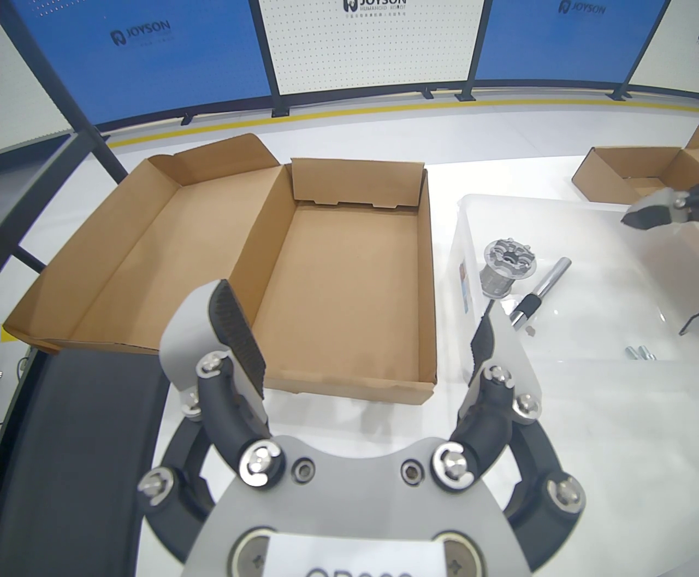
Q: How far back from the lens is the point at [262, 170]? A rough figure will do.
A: 40 cm
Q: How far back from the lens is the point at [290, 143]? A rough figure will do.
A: 149 cm
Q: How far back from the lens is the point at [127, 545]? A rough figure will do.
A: 21 cm
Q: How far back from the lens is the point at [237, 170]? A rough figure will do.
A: 41 cm
